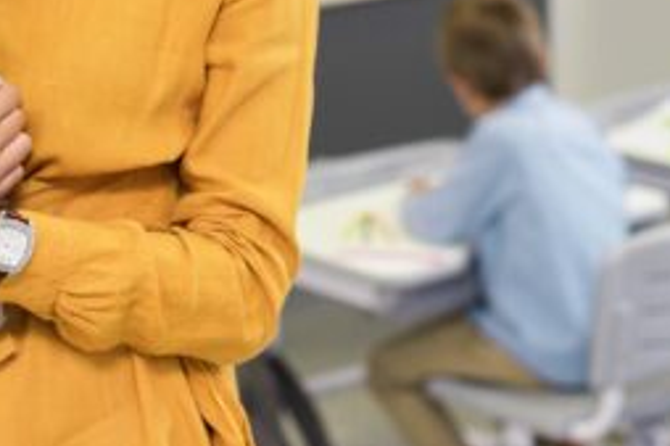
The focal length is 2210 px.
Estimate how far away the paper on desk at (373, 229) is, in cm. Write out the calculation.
Edges: (299, 253), (468, 253)
Physical size ~ 26.9 cm
Size in the image = 468 - 299 = 169 px
Distance = focal length * physical size / size in the image = 2210 * 26.9 / 169 = 351.8 cm
